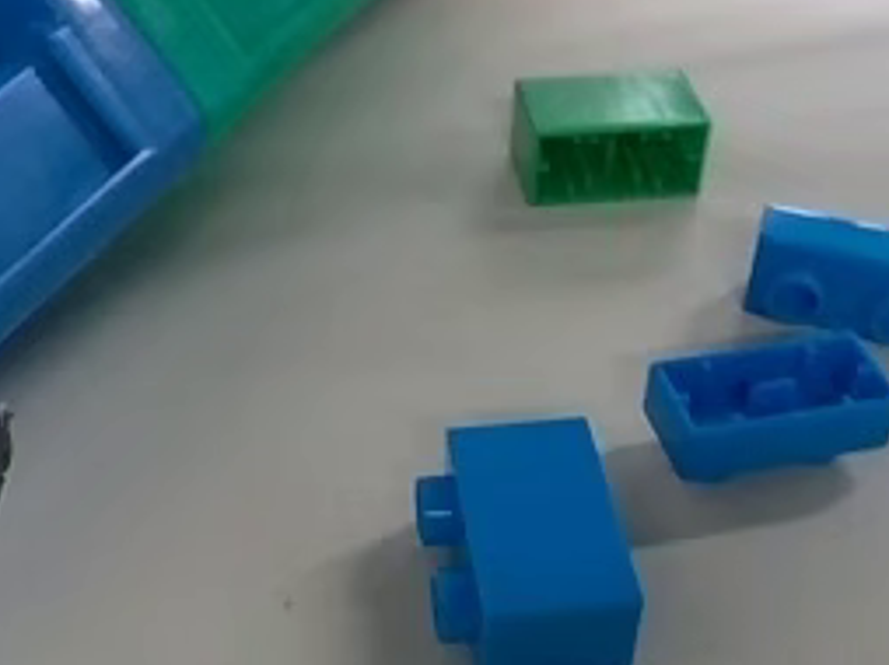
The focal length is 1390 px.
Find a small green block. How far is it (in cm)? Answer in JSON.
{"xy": [610, 134], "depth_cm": 25.2}
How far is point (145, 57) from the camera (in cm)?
21.0
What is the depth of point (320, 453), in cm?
20.6
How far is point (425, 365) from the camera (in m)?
0.22
